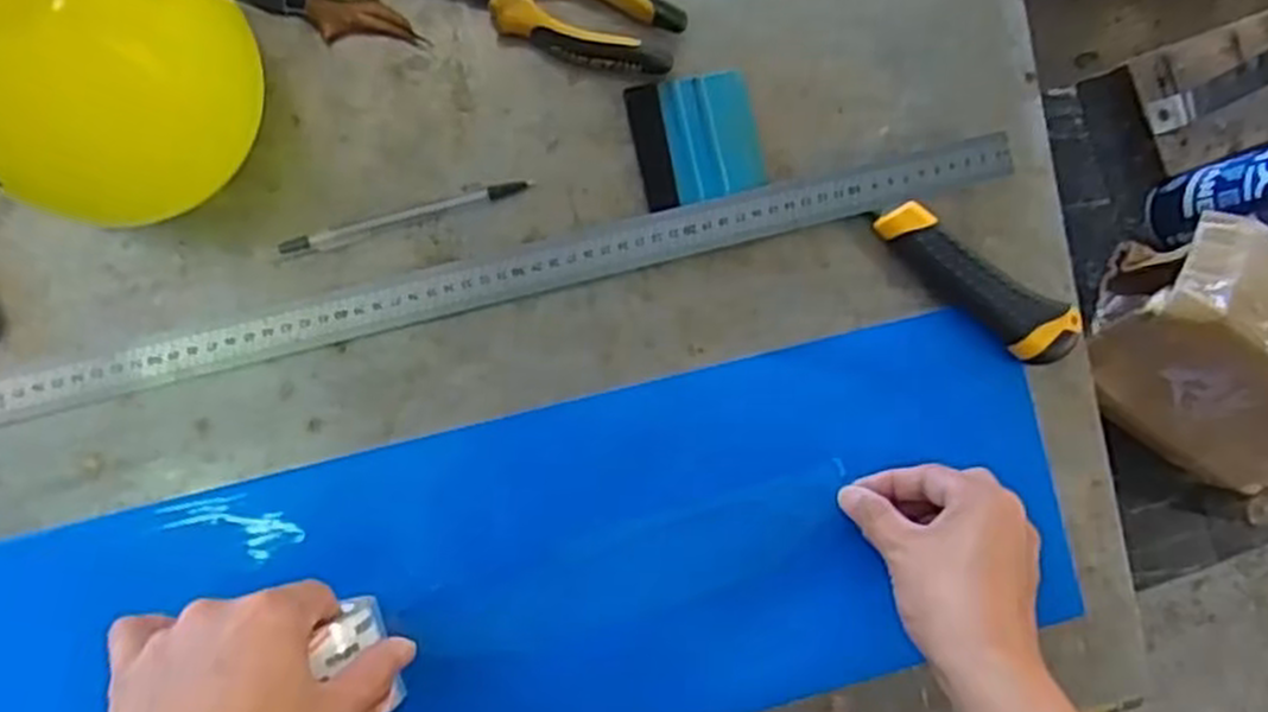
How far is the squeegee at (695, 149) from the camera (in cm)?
54.9
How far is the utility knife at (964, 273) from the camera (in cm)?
56.1
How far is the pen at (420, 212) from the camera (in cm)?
52.8
